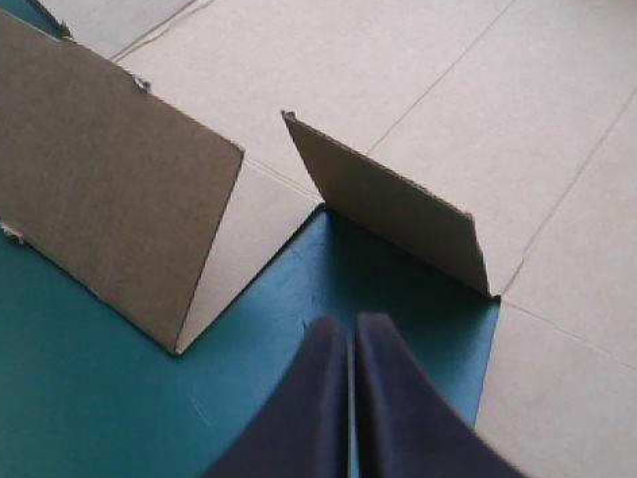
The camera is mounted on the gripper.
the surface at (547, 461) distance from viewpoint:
26.9 cm
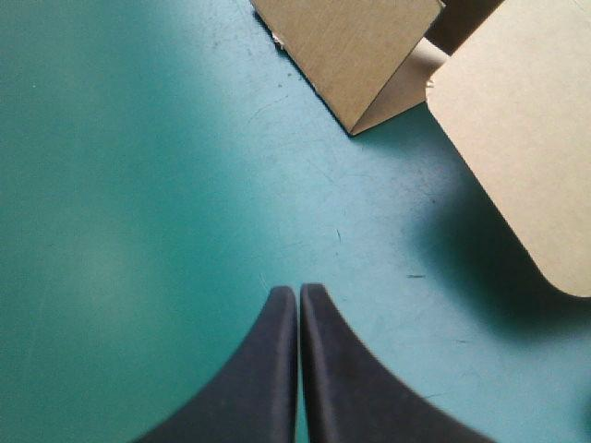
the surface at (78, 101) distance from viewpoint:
38.5 cm
